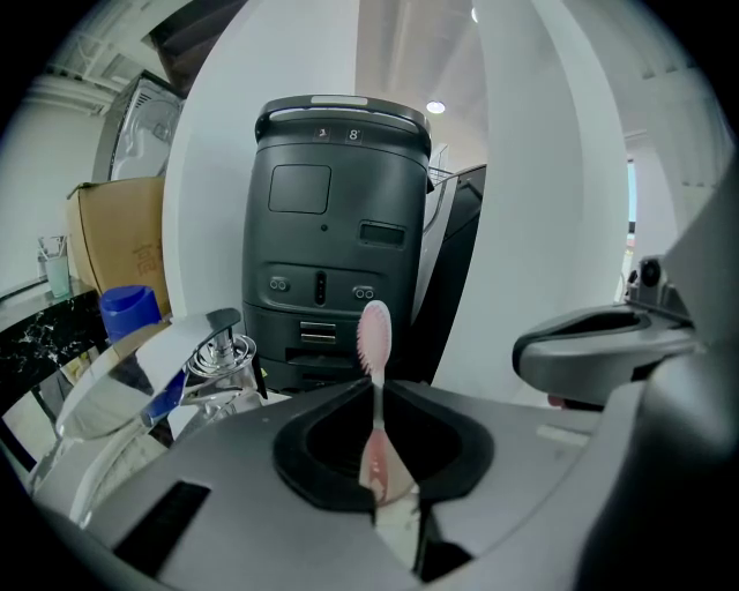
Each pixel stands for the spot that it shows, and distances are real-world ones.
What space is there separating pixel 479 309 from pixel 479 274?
0.078 meters

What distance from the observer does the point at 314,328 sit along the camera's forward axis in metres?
0.468

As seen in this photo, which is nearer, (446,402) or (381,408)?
(446,402)

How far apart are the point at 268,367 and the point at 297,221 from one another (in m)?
0.473

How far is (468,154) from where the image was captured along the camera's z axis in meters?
4.061

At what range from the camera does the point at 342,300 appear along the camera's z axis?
457 mm

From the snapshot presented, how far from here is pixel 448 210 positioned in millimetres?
653

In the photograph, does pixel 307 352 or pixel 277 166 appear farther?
pixel 307 352

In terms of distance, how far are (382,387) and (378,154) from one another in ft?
1.586

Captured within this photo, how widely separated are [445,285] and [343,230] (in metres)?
0.457

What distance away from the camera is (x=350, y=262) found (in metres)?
0.432

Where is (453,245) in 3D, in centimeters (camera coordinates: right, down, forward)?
(31.2, -18.7, 62.6)

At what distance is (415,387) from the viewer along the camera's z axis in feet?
0.307

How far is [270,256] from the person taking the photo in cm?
41.1

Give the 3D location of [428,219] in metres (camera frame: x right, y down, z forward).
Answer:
(0.276, -0.362, 0.794)

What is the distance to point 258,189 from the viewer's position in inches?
14.52

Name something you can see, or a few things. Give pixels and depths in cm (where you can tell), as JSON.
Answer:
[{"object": "chrome faucet", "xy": [221, 352]}, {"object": "blue container", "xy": [131, 312]}, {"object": "dark grey machine", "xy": [335, 231], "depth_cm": 40.5}, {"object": "pink toothbrush", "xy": [372, 341], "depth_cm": 8.7}]

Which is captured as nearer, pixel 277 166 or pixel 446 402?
pixel 446 402
